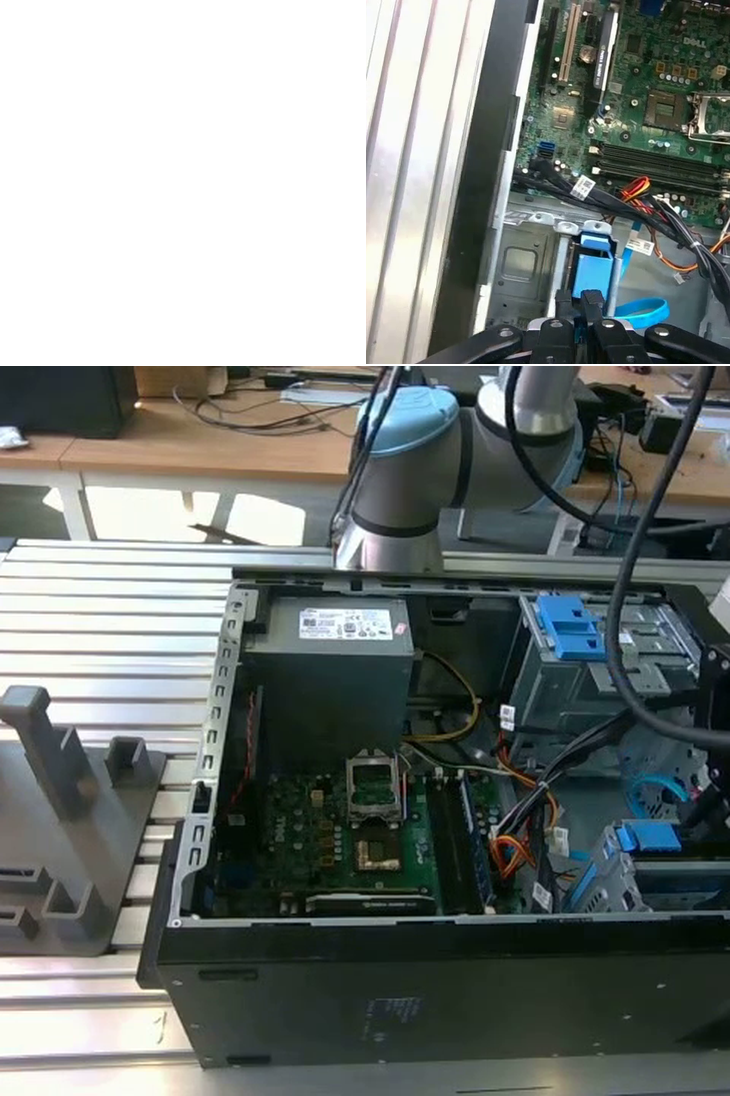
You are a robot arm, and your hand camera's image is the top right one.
[request] depth of the blue-tabbed disk at (x=591, y=264)
Measure in centimetres. Just the number.
[reply] 18.4
[request] depth of the silver perforated cage at (x=519, y=264)
Measure in centimetres. Just the number.
[reply] 33.4
[request] depth of the spot at (x=414, y=119)
Measure in centimetres. Just the number.
[reply] 34.6
[request] depth of the spot at (x=388, y=124)
Measure in centimetres. Just the number.
[reply] 34.4
[request] depth of the spot at (x=702, y=229)
Measure in centimetres. Just the number.
[reply] 33.4
[request] depth of the spot at (x=663, y=156)
Measure in centimetres. Just the number.
[reply] 32.4
[request] What distance is the spot at (x=686, y=209) from the camera at? Measure in centimetres. Just the number.
[reply] 32.8
